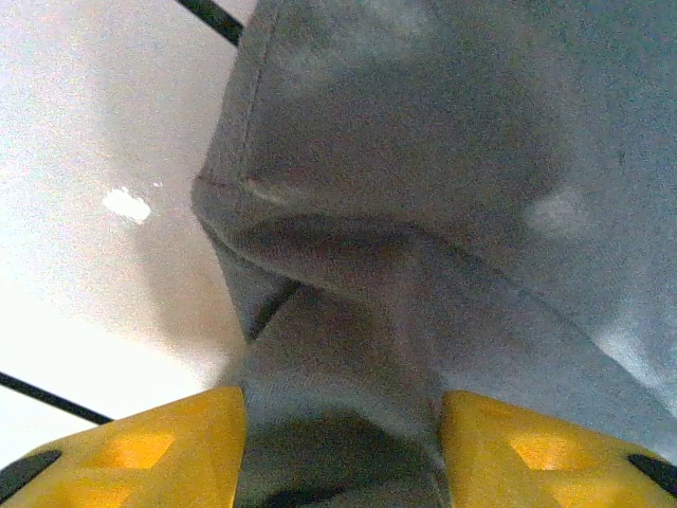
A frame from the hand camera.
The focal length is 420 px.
how do i move the hand so it points straight at the grey cloth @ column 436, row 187, left/right and up/down -> 19 millimetres right / 46 millimetres up
How far forward is the grey cloth, measured from the fingertips along where the gripper points? -> around 15 millimetres
